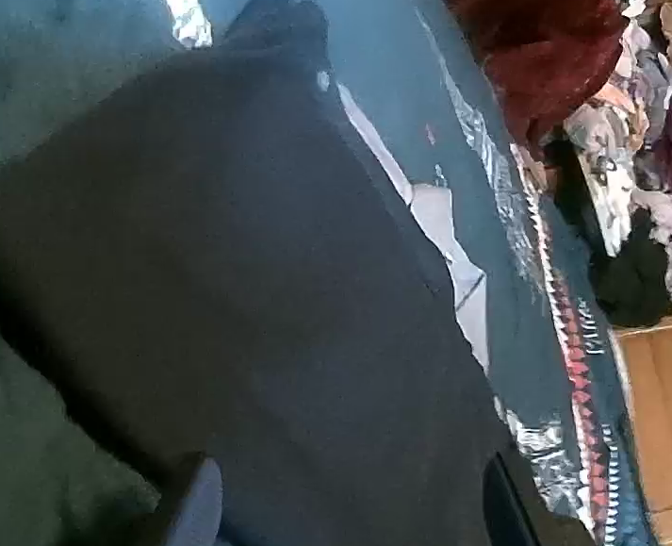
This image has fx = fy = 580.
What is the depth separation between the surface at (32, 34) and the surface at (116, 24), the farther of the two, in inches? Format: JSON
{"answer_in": 1.5}

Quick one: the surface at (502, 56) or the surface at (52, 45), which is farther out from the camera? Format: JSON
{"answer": "surface at (502, 56)"}

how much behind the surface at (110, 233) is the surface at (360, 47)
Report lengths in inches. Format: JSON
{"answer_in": 10.1}

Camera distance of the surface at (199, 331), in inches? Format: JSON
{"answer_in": 5.8}

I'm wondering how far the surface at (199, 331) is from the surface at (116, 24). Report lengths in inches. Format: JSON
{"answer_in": 4.0}

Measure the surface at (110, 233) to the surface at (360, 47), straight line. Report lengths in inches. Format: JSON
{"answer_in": 11.9}

